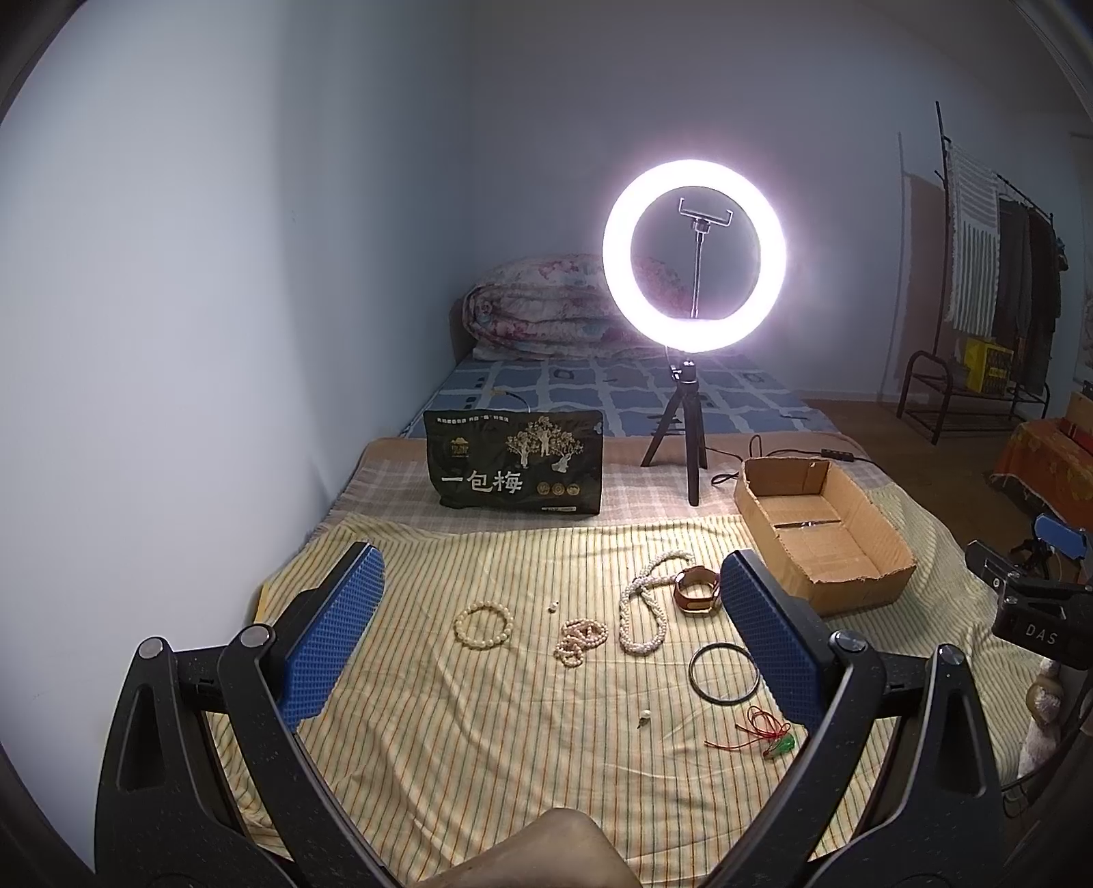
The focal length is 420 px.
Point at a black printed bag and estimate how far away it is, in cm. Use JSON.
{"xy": [514, 472], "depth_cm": 55.9}
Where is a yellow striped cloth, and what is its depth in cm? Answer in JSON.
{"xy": [479, 738], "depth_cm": 27.6}
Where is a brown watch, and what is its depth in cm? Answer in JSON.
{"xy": [697, 589], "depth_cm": 42.8}
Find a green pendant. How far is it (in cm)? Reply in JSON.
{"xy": [766, 733], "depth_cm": 25.3}
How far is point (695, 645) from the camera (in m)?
0.355
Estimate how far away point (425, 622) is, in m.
0.390
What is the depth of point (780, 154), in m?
1.398
